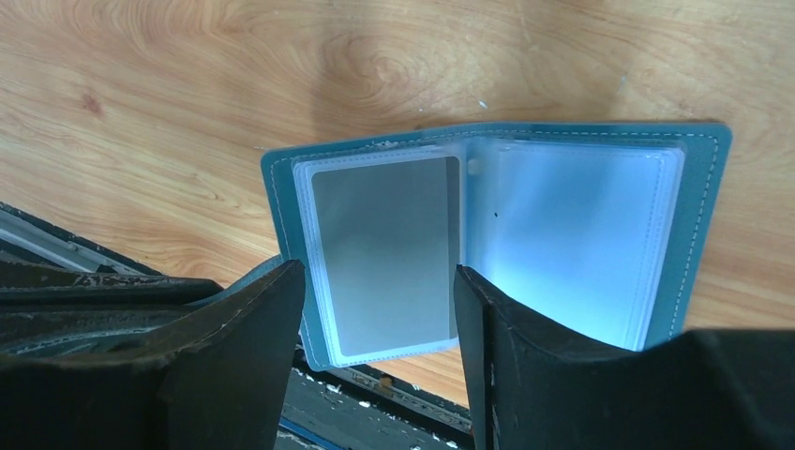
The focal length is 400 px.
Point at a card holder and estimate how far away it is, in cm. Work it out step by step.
Location: (536, 202)
Edge pixels: (283, 253), (696, 228)
Size in the image = √((696 - 283)² + (253 - 228)²) = 414 px
Real size ≈ 14.5 cm
Distance = focal length × real size / size in the image = 400 × 14.5 / 414 = 14.0 cm
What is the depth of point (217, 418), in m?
0.077
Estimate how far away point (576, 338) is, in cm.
7.8
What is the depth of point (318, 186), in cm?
14.2
